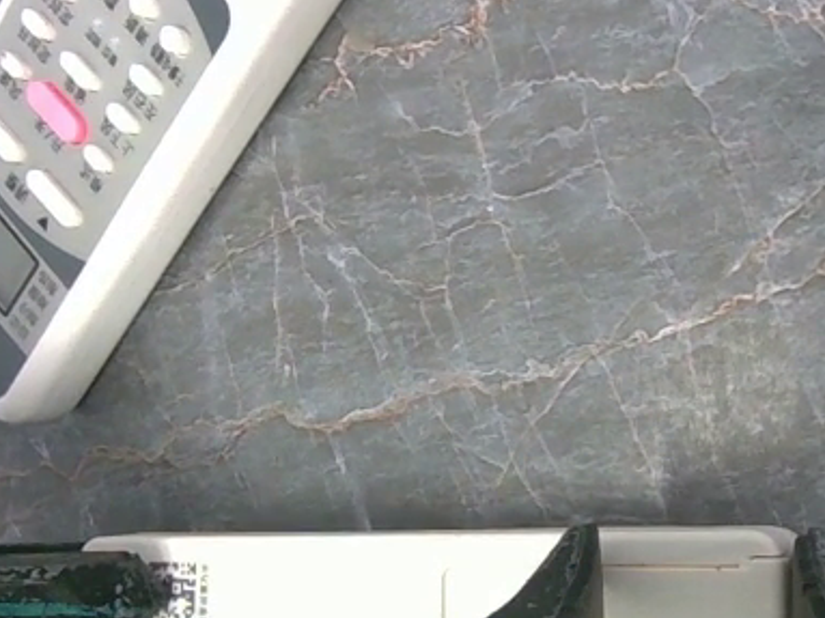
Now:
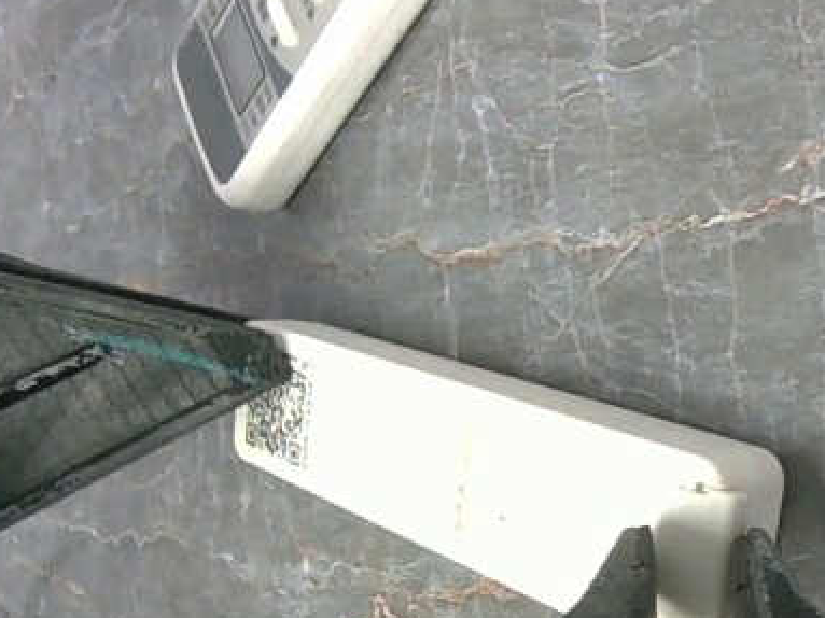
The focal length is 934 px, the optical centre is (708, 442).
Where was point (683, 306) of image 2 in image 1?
[648, 423]
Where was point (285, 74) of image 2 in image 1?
[70, 258]
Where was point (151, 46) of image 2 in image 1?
out of view
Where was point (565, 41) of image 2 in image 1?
[437, 177]
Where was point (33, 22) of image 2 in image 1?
out of view
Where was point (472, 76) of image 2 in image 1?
[321, 226]
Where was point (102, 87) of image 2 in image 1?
out of view
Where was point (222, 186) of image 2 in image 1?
out of view
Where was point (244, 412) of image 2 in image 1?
out of view
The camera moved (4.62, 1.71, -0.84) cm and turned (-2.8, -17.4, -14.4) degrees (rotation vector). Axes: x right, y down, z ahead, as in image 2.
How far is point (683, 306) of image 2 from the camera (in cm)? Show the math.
Match in image 1: (648, 423)
Lens distortion: small
With the camera's turn undone = (648, 423) rotated by (2.8, 17.4, 14.4) degrees = (946, 398)
Disparity in x = 946 - 683 = 263 px
Pixels from centre = 946 - 708 = 238 px
Depth = (focal length * move right - pixels from centre * move ahead) / disparity = (934 * 4.62 - 238 * (-0.84)) / 263 = (4315.08 - (-199.92)) / 263 = 4515 / 263 = 17.2 cm
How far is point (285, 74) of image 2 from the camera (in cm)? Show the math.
Match in image 1: (70, 258)
Lens distortion: small
With the camera's turn undone = (70, 258) rotated by (2.8, 17.4, 14.4) degrees = (476, 135)
Disparity in x = 476 - 285 = 191 px
Pixels from centre = 476 - 708 = -232 px
Depth = (focal length * move right - pixels from centre * move ahead) / disparity = (934 * 4.62 - (-232) * (-0.84)) / 191 = (4315.08 - 194.88) / 191 = 4120.2 / 191 = 21.6 cm
